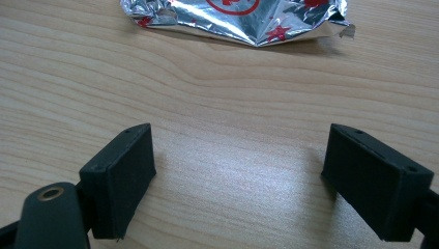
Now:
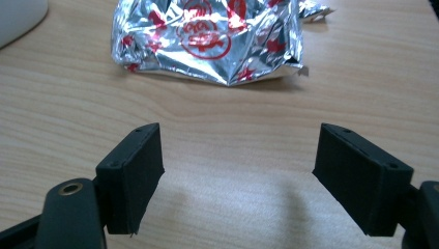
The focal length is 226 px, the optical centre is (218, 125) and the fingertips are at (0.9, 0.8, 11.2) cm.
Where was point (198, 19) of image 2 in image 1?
out of view
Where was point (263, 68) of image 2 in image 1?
[300, 27]
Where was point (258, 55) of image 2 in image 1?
[293, 11]
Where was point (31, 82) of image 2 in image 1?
[27, 35]
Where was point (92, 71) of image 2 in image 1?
[97, 25]
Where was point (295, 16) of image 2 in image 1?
out of view
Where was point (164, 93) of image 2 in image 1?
[181, 53]
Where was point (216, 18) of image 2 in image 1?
out of view
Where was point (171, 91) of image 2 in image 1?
[189, 51]
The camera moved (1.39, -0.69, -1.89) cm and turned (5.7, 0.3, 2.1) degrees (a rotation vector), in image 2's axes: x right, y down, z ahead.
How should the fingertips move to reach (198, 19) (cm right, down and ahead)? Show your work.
In image 1: out of view, so can't triangulate
Estimated depth ≈ 17.6 cm
Right of the camera = (x − centre x) × depth / focal length = (198 − 218) × 17.6 / 226 = -1.6 cm
Down from the camera = (y − centre y) × depth / focal length = (19 − 125) × 17.6 / 226 = -8.3 cm
Offset = (right, down, depth) − fingertips = (-1.6, -8.3, 17.6) − (0.9, 0.8, 11.2) = (-2.5, -9.1, 6.4) cm
Would closing now pinch that exact spot? no
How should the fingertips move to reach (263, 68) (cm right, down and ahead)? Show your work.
In image 1: (300, 27)
Lens distortion: small
With the camera's turn undone = (300, 27) rotated by (-5.7, -0.3, -2.1) degrees = (293, 50)
Shift in x = 293 − 263 = 30 px
Pixels from centre = 293 − 218 = 75 px
Depth = (focal length × move right − pixels from centre × move ahead) / shift = (226 × 1.39 − 75 × (-1.89)) / 30 = (314.14 − (-141.75)) / 30 = 455.89 / 30 = 15.2 cm
Right of the camera = (x − centre x) × depth / focal length = (263 − 218) × 15.2 / 226 = 3.0 cm
Down from the camera = (y − centre y) × depth / focal length = (68 − 125) × 15.2 / 226 = -3.8 cm
Offset = (right, down, depth) − fingertips = (3.0, -3.8, 15.2) − (0.9, 0.8, 11.2) = (2.1, -4.6, 4.0) cm
Would closing now pinch that exact spot? no
